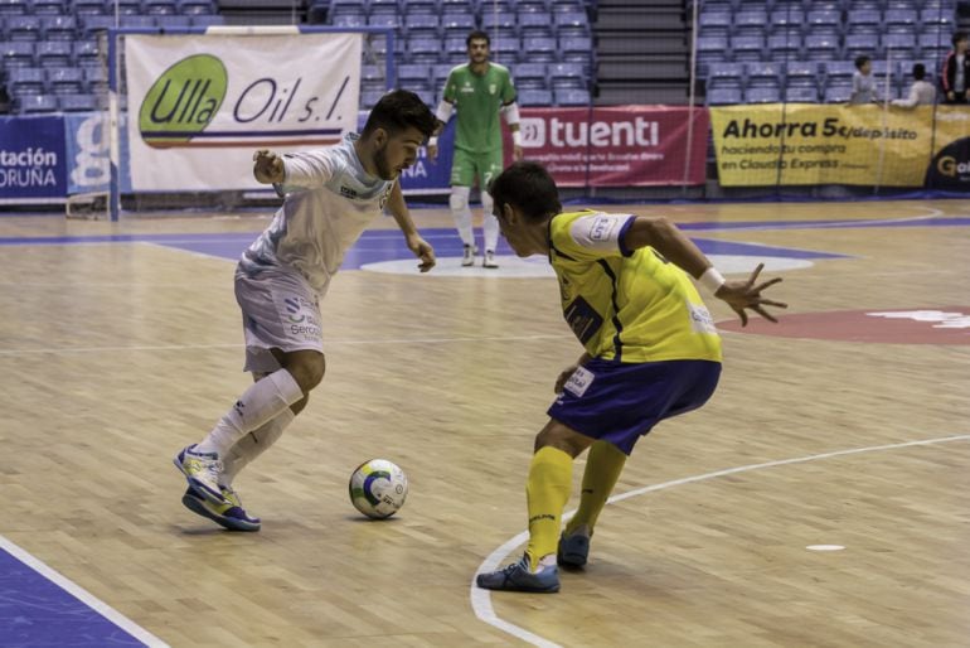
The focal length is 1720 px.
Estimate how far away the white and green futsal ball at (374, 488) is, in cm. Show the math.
Edges: (377, 458), (377, 519)
Real size ≈ 24.0 cm
Size in the image = 519 − 458 = 61 px
Depth = focal length × real size ÷ size in the image = 1720 × 24.0 ÷ 61 = 676.7 cm
